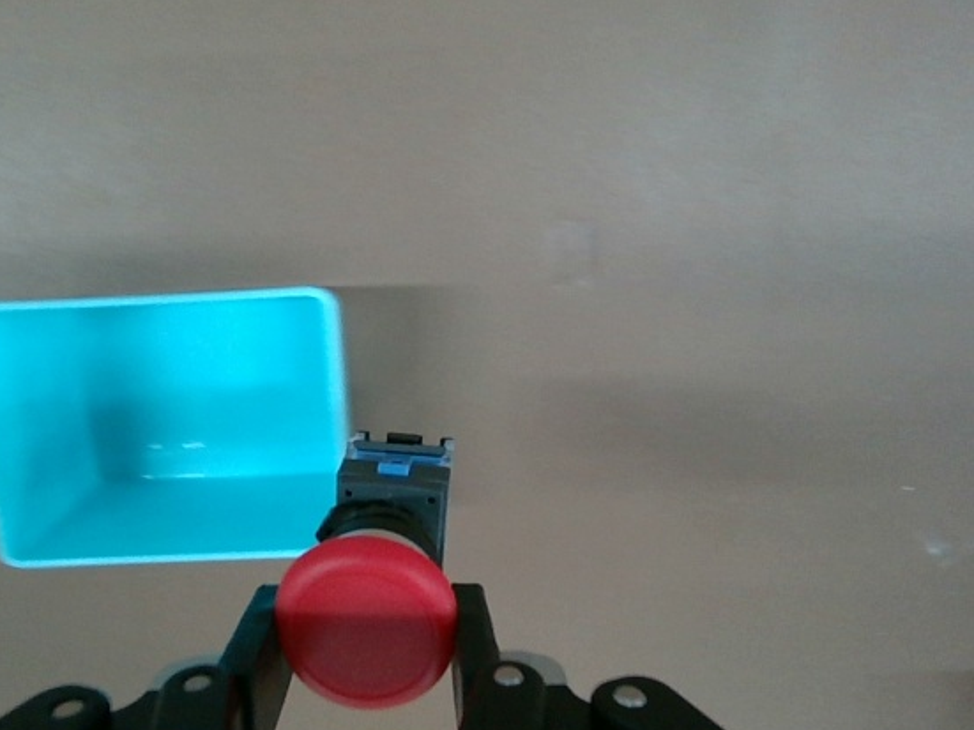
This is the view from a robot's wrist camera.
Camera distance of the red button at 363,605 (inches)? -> 5.5 in
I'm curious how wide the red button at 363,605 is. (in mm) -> 36 mm
